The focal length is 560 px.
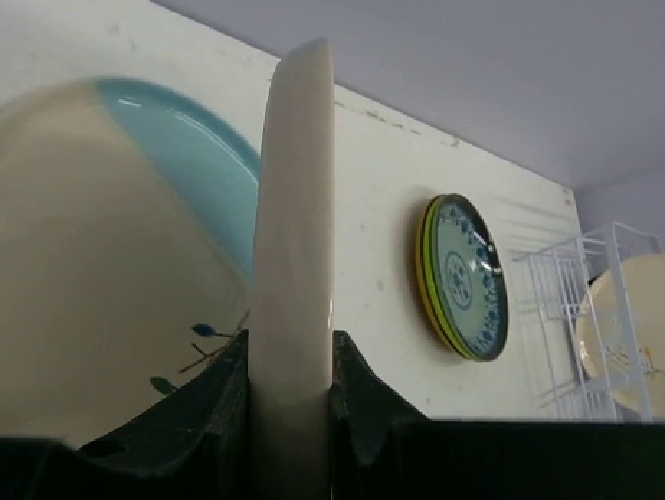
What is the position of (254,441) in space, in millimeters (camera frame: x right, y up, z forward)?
(-14, -35, 100)

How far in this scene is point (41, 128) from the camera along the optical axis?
0.241 meters

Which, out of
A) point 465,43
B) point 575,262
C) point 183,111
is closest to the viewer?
point 183,111

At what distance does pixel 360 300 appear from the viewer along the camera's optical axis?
408 millimetres

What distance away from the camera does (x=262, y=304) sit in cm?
10.9

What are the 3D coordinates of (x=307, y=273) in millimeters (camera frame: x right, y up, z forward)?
(-5, -5, 109)

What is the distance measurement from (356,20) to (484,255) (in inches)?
10.75

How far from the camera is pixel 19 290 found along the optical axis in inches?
8.68

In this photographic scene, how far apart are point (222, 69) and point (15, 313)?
0.194 metres

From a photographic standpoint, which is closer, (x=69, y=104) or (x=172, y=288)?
(x=69, y=104)

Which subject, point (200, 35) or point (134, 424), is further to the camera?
point (200, 35)

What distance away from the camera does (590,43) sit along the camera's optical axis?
45.8cm

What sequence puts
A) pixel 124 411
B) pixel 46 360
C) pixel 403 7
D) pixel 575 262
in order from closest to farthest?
pixel 46 360
pixel 124 411
pixel 403 7
pixel 575 262

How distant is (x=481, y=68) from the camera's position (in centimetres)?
46.5

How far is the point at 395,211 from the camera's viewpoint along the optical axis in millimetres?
473

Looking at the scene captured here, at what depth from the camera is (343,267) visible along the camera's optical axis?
399mm

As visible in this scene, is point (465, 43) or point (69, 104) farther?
point (465, 43)

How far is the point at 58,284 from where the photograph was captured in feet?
0.768

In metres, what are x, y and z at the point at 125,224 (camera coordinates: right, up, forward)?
(-0.099, 0.012, 0.266)

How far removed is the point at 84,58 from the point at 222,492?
257 mm

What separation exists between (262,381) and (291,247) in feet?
0.087

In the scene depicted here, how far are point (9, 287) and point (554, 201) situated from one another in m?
0.785

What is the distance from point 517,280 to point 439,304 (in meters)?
0.254
